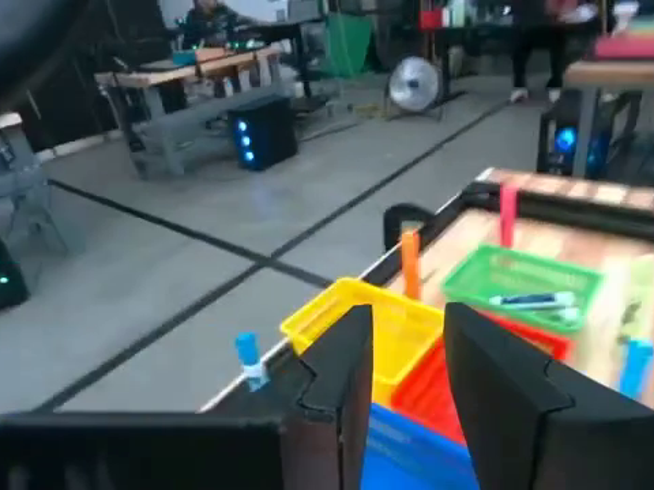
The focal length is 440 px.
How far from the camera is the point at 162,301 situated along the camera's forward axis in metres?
2.245

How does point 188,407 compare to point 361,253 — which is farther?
point 361,253

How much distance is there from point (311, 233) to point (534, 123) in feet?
7.788

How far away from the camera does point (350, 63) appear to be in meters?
5.289

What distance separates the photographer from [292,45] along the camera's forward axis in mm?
4360

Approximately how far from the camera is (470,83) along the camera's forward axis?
16.562ft

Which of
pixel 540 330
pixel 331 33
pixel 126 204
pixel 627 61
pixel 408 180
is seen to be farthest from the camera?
pixel 331 33

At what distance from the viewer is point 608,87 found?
5.179ft

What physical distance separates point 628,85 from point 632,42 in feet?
0.816

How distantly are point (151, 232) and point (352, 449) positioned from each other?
311.0 cm

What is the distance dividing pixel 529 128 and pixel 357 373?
398.2cm

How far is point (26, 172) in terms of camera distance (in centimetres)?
267.6

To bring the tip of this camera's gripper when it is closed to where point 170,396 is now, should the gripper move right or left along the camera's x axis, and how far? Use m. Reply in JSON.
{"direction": "left", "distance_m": 0.593}

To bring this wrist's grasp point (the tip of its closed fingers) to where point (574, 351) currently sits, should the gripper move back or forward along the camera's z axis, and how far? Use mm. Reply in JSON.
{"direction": "forward", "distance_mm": 341}

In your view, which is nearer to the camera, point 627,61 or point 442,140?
point 627,61

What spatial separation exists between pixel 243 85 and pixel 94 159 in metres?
1.911

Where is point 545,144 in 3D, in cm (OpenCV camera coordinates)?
(120.3, -55.2, 231.3)

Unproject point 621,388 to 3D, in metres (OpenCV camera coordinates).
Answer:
(0.225, 0.110, 0.312)

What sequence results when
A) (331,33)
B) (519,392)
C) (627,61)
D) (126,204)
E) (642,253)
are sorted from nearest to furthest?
1. (519,392)
2. (642,253)
3. (627,61)
4. (126,204)
5. (331,33)

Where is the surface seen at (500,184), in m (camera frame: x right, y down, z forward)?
(0.329, -0.115, 0.806)

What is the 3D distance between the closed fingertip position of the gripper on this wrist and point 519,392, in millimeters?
46

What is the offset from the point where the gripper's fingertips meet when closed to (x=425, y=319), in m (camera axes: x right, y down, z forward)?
(0.087, 0.061, 0.365)

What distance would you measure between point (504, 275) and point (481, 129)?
11.446ft

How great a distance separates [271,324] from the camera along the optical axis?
1943 millimetres

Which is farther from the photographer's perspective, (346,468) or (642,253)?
(642,253)

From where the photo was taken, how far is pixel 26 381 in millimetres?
1903

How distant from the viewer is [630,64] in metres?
1.544
